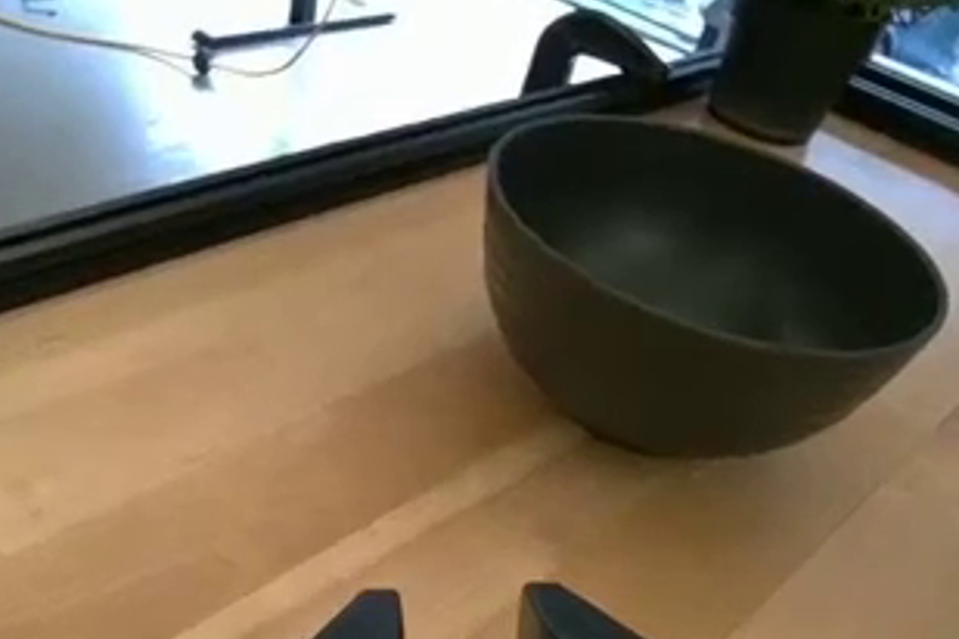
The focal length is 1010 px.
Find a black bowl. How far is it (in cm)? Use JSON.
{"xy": [712, 299], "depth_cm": 39.4}
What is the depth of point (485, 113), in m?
0.514
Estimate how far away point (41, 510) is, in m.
0.281
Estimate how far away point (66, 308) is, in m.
0.350
